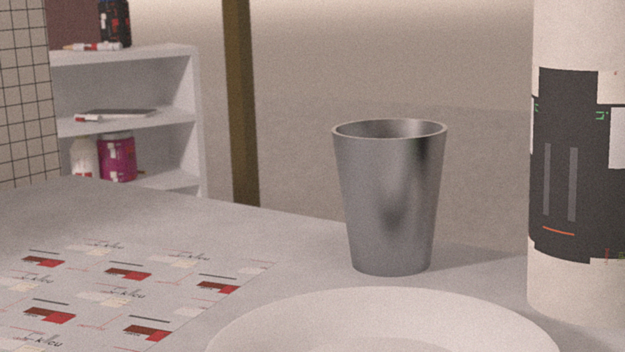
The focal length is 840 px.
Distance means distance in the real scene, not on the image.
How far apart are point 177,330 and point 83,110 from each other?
1.475 metres

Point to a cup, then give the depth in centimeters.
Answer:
(390, 191), 58.2 centimeters

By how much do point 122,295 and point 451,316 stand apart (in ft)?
0.767

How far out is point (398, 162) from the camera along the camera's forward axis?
575 mm

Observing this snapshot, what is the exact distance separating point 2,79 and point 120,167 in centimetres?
92.4

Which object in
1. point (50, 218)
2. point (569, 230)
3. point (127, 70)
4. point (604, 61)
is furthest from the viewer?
point (127, 70)

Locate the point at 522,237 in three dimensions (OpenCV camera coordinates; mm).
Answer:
(703, 205, 2824)

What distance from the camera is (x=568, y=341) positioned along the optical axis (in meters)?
0.492

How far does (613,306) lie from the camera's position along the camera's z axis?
0.504 m

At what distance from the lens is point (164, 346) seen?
19.88 inches

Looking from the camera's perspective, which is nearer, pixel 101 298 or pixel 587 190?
pixel 587 190

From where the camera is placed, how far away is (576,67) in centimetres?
48.1

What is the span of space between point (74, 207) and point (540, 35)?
50.3 centimetres

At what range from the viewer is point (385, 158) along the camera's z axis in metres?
0.574

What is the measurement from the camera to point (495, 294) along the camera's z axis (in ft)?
1.860

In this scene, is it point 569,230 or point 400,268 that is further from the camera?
point 400,268

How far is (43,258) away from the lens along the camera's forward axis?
676 millimetres

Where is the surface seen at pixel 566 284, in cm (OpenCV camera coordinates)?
(15.5, 6.6, 51.2)
